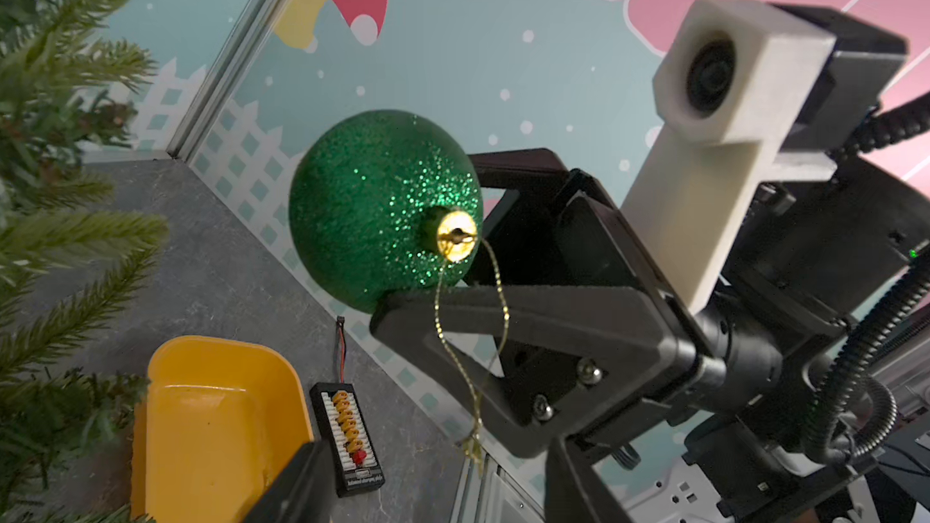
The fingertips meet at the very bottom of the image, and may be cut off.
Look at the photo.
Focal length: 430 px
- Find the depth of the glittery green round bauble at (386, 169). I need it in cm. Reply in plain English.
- The glittery green round bauble at (386, 169) has a depth from the camera of 10.9 cm.
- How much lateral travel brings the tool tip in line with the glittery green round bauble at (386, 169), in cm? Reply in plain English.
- I need to move sideways to line up with the glittery green round bauble at (386, 169), and the move is 1.1 cm to the left.
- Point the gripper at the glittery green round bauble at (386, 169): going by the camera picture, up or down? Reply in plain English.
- To aim directly at the glittery green round bauble at (386, 169), the end effector must shift, in its own camera frame, up.
